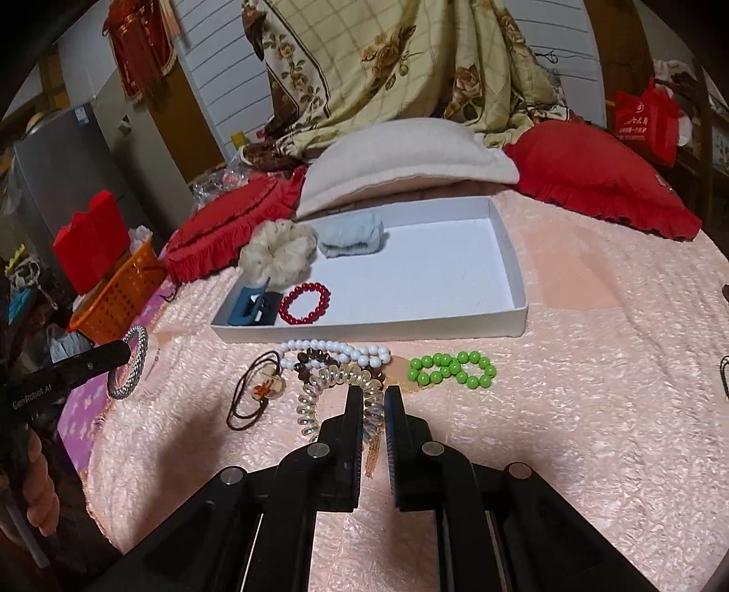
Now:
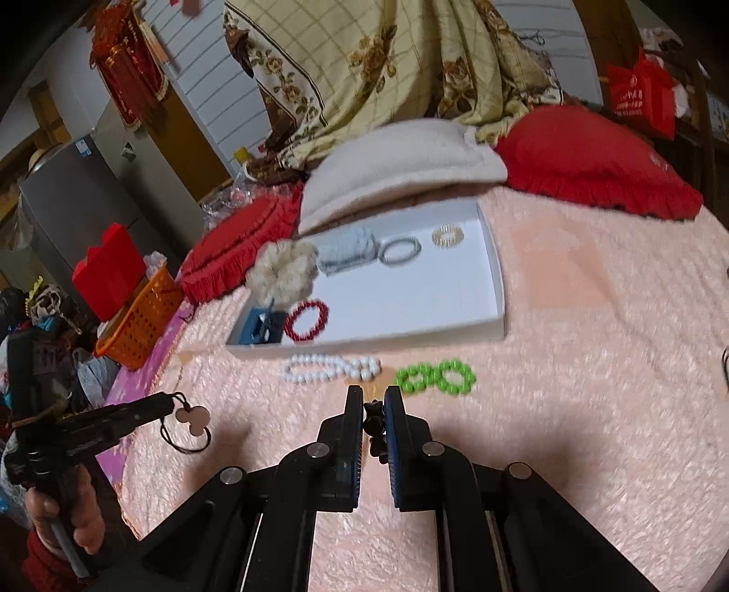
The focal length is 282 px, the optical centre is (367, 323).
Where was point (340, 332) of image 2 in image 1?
[343, 317]
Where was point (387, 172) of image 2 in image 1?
[397, 162]
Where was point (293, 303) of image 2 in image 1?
[289, 285]
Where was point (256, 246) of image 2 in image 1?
[251, 225]
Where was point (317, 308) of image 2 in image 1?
[317, 292]
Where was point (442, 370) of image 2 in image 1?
[460, 362]
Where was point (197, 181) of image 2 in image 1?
[190, 161]
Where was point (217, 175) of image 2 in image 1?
[210, 157]
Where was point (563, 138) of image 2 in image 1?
[575, 151]
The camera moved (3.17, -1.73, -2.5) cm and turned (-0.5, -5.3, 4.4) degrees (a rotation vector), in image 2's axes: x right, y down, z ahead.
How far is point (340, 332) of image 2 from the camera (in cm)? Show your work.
Same point in image 1: (343, 317)
Lens distortion: small
With the camera's turn undone = (343, 317) rotated by (0.5, 5.3, -4.4) degrees = (369, 315)
Disparity in x = 369 - 340 = 29 px
Pixels from centre = 369 - 367 = 2 px
Depth = (focal length * move right - pixels from centre * move ahead) / disparity = (282 * 3.17 - 2 * (-2.5)) / 29 = (893.94 - (-5)) / 29 = 898.94 / 29 = 31.0 cm
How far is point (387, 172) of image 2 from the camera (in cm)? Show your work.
Same point in image 1: (397, 162)
Lens distortion: too large to triangulate
Estimated depth ~ 40.8 cm
